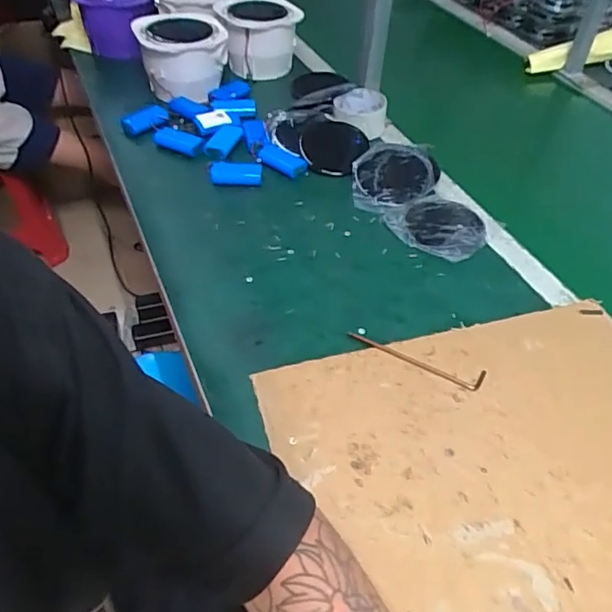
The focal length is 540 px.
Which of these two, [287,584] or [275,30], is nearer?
[287,584]

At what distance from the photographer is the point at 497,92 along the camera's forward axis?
3.800 ft

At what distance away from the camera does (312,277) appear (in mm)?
639

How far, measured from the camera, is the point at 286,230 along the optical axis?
69.9cm

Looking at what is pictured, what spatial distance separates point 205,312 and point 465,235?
33.9 centimetres

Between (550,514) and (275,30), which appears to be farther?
(275,30)

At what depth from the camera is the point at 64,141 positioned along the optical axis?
143.0 cm

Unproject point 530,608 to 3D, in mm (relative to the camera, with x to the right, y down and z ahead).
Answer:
(164, 222, 386)

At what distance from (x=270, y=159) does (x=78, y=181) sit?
91.6 centimetres

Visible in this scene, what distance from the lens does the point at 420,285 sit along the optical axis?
0.62 m

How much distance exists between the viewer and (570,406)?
50.6 cm

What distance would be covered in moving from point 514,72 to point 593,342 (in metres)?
0.77

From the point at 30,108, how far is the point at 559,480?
1498mm

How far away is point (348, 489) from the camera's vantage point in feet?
1.47

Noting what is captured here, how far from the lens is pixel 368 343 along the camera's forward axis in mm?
559

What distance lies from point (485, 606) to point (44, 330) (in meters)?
0.35

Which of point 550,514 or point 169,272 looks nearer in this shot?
point 550,514

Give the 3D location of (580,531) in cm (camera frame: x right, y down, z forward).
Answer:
(22.1, 18.2, 42.5)

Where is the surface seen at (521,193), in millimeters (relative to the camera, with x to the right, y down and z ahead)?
(477, -248, 1179)

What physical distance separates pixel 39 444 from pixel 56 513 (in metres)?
0.04

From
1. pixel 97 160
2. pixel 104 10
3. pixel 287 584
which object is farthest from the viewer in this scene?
pixel 97 160

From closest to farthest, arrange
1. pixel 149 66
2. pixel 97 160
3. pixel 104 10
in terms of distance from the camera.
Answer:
pixel 149 66 → pixel 104 10 → pixel 97 160

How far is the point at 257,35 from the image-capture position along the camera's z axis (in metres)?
0.91
